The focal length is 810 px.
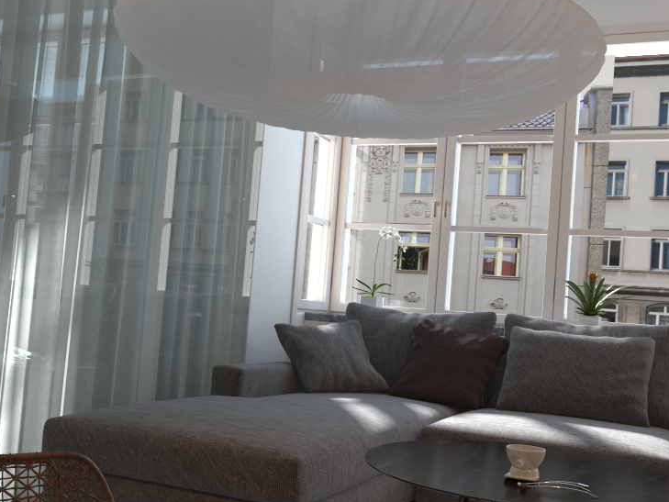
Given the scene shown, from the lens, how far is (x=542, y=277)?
195ft

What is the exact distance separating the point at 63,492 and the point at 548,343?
2.44 metres

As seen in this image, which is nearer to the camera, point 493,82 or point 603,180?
point 493,82

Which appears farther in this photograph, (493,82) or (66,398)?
(66,398)

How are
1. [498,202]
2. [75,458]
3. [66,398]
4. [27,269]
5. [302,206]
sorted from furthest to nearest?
[498,202] → [302,206] → [66,398] → [27,269] → [75,458]

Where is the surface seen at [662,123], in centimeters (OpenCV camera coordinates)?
(2302, -895, 5666)

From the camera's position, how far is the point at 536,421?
10.7 ft

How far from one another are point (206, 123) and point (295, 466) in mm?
1998

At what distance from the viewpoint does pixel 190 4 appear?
2.02m

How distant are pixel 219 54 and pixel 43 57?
1040 mm

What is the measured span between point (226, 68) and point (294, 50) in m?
0.27

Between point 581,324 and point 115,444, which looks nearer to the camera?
point 115,444

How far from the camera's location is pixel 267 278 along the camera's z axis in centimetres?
437

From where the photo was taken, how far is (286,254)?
15.0 feet

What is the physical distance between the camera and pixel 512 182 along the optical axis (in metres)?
61.4

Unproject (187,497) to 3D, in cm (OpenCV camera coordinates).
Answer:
(-44, 75, 245)

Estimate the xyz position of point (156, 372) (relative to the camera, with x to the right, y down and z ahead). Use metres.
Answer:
(-0.77, 0.53, 3.54)

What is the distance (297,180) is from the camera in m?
4.64

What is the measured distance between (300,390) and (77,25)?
194 cm

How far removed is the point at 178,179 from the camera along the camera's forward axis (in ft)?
11.9

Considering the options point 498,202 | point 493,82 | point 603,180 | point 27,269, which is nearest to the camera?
point 493,82

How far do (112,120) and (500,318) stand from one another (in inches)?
96.4

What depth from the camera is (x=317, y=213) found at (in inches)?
1548
